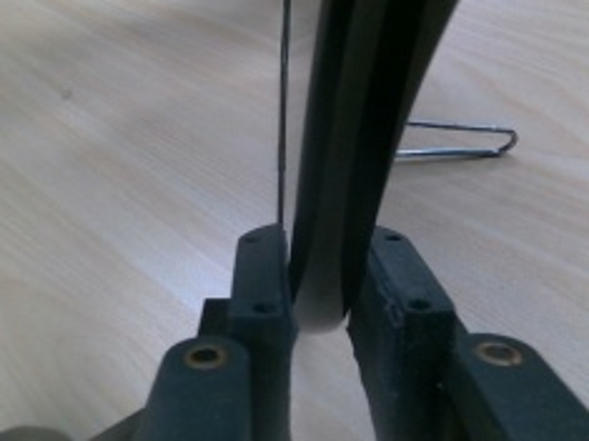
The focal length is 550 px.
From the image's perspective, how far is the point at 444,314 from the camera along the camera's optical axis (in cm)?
7.6

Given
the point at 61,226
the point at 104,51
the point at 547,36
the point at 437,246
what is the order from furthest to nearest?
the point at 104,51, the point at 547,36, the point at 61,226, the point at 437,246

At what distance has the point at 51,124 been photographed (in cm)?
24.3

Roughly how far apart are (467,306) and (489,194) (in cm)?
4.5

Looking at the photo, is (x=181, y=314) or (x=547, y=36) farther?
(x=547, y=36)

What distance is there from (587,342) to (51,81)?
9.80 inches

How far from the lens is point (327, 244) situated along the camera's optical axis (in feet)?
0.262

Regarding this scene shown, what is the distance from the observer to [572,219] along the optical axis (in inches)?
7.34

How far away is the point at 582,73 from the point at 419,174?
0.082 m

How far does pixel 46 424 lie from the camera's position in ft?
0.542

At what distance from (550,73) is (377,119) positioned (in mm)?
194

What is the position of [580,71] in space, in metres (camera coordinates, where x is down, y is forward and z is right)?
(-0.060, 0.224, 0.114)

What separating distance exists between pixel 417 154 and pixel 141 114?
12.0 centimetres

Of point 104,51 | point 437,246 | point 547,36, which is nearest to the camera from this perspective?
point 437,246

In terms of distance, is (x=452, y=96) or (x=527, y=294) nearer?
(x=527, y=294)

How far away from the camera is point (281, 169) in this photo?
212 mm

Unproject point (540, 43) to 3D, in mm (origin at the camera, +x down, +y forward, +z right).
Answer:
(-74, 236, 103)

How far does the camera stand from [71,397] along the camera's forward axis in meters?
0.169

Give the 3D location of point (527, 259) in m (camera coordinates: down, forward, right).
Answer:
(0.013, 0.180, 0.076)

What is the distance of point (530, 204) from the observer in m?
0.192

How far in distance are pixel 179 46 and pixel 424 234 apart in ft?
0.503

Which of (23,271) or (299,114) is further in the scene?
(299,114)

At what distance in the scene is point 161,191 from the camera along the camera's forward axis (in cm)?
21.3
